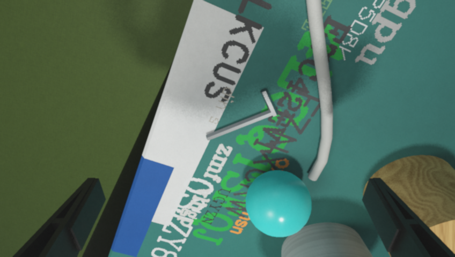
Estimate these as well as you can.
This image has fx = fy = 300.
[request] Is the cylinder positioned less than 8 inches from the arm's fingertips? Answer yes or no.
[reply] yes
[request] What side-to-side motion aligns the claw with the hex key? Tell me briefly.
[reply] About 0.4 inches to the right.
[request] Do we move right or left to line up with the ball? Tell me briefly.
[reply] right
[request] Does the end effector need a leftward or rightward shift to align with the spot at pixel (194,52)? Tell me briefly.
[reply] Hmm, left.
